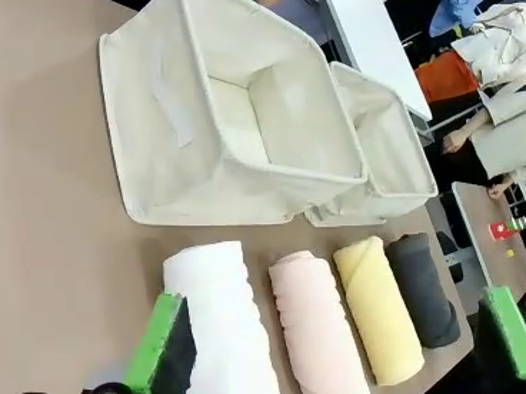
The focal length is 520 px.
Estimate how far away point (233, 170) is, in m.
0.44
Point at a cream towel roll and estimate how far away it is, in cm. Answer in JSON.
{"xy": [323, 353], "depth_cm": 54.3}
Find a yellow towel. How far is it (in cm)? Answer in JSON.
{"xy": [372, 289], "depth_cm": 70.8}
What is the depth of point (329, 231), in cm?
77.3
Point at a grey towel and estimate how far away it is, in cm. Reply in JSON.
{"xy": [412, 266], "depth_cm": 87.2}
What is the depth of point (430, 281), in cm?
87.3
